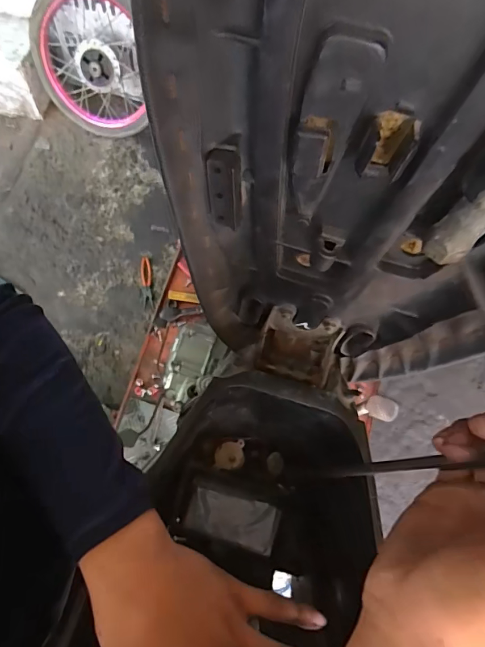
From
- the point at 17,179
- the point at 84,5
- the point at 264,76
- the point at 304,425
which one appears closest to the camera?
the point at 264,76

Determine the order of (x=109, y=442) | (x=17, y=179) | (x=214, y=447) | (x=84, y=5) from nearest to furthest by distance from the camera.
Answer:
(x=109, y=442) < (x=214, y=447) < (x=84, y=5) < (x=17, y=179)

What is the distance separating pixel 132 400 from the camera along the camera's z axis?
995 millimetres

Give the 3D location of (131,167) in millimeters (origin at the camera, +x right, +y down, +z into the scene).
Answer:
(-460, -625, 1632)

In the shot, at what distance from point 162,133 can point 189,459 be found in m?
0.31

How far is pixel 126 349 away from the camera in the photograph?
57.77 inches

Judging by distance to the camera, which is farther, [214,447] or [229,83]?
[214,447]

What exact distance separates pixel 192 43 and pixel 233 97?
4.5cm

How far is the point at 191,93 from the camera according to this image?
8.11 inches

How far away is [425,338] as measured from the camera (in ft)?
1.12

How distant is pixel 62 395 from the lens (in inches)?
11.47

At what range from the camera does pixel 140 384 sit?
3.306 ft

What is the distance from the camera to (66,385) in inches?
11.67

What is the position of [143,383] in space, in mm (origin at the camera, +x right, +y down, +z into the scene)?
(-258, 156, 1009)

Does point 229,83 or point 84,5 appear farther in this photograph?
point 84,5

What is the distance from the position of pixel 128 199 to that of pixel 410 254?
1.55 meters

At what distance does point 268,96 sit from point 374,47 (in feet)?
0.17

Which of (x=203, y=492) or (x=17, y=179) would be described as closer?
(x=203, y=492)

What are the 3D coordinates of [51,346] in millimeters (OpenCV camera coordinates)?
(-157, 19, 312)

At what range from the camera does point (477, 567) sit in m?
0.18

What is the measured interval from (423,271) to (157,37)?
0.23m

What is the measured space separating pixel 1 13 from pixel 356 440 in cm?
195.9

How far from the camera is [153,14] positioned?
16.7 centimetres
